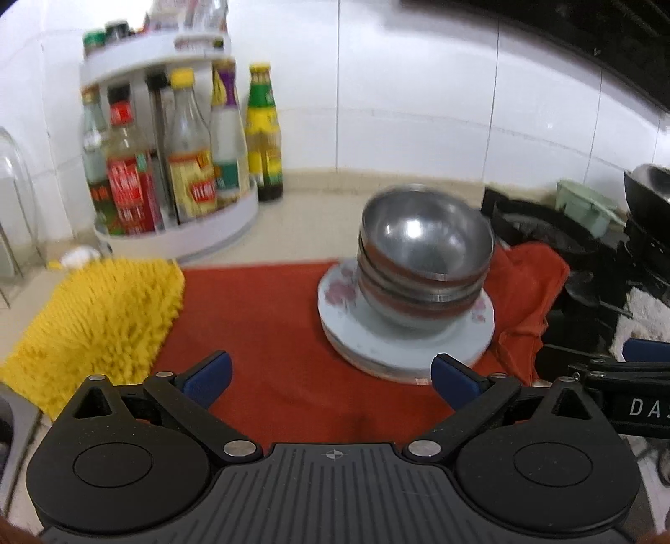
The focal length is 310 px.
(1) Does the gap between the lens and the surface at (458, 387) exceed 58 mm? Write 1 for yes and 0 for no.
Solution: 1
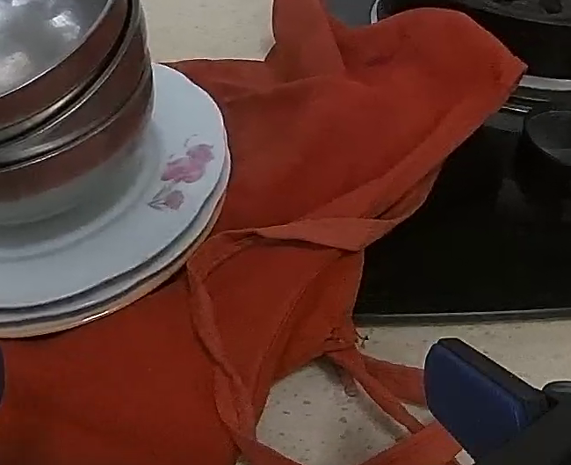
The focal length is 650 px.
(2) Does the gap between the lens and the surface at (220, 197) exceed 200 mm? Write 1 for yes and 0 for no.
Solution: 1
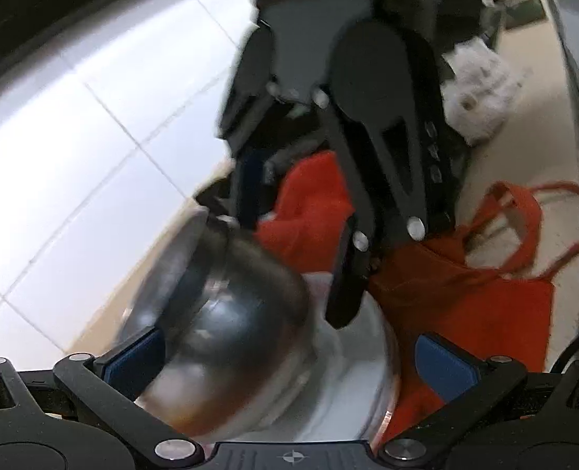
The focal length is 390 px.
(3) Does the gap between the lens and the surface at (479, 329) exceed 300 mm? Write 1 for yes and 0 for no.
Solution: 0
